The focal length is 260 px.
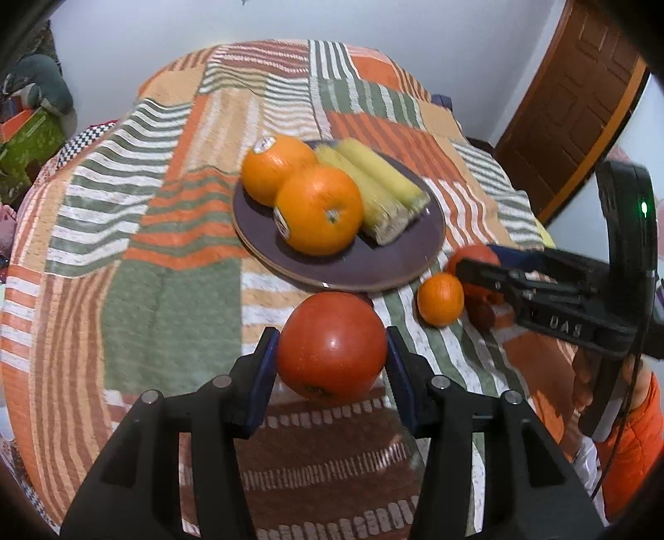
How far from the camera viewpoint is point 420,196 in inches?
8.04

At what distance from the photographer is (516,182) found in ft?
5.266

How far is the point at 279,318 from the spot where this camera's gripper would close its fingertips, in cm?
4.3

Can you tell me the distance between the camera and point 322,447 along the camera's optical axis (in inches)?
4.56

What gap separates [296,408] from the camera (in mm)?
128

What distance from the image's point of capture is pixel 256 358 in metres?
0.087

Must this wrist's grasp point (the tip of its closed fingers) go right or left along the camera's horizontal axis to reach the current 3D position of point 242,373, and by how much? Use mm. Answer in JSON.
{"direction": "left", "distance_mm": 30}

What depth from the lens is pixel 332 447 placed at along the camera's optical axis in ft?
0.381

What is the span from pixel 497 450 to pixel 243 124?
35.1cm

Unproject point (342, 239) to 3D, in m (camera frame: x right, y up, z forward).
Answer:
(0.007, 0.019, 0.170)

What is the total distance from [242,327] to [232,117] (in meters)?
0.274

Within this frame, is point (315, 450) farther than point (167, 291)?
No

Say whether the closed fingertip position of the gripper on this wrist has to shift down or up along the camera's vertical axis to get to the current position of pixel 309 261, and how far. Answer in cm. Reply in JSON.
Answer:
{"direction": "up", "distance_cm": 3.9}

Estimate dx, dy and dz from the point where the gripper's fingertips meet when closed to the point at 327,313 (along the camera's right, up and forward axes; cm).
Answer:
(-0.2, 1.7, -3.3)

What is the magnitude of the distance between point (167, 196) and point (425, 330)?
0.843ft

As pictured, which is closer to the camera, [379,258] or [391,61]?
[379,258]

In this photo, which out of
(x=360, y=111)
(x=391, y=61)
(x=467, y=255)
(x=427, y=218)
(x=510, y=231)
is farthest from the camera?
(x=391, y=61)

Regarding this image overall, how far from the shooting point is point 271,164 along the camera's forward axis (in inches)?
6.86

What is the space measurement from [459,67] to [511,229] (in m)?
1.586

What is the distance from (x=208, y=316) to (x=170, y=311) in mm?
30

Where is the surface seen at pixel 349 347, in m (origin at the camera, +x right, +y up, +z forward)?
(0.006, -0.029, 0.091)

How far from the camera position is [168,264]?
0.166m

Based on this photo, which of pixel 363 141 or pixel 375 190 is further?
pixel 363 141

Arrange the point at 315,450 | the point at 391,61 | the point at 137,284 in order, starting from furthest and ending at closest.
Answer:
the point at 391,61 > the point at 137,284 > the point at 315,450

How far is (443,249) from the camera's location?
0.215m

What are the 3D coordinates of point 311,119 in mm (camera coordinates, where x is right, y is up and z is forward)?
(-30, 206, 312)

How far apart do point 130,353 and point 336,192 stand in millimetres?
166
